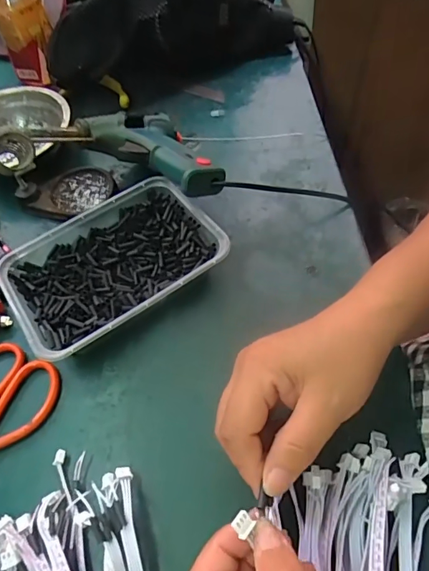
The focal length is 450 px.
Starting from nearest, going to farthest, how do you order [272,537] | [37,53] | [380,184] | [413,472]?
[272,537] < [413,472] < [37,53] < [380,184]

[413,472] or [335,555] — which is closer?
[335,555]

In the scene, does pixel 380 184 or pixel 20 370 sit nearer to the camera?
pixel 20 370

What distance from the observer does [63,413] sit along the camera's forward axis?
0.324m

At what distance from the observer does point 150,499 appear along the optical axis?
0.290 meters

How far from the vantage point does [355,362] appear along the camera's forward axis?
0.231 meters

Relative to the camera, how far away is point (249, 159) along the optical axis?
1.469ft

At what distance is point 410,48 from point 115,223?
2.137 ft

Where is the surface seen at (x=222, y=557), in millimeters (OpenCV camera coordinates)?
(4, 129, 215)

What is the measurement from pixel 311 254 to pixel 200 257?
0.096 meters

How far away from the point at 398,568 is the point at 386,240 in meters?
0.821

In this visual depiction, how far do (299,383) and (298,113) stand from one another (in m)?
0.335

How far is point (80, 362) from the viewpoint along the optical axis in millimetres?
345

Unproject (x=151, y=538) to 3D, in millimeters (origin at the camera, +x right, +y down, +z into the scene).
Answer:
(-38, 154, 275)

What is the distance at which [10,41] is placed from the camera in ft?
1.627

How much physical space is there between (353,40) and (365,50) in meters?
0.028

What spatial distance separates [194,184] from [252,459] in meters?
0.222

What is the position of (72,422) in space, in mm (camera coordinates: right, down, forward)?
(-101, 97, 320)

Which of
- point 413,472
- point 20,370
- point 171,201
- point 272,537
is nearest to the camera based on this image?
point 272,537

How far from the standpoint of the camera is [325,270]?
37.1 centimetres

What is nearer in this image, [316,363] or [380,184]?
[316,363]

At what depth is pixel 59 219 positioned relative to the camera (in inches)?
16.61

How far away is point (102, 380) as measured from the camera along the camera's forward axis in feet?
1.102
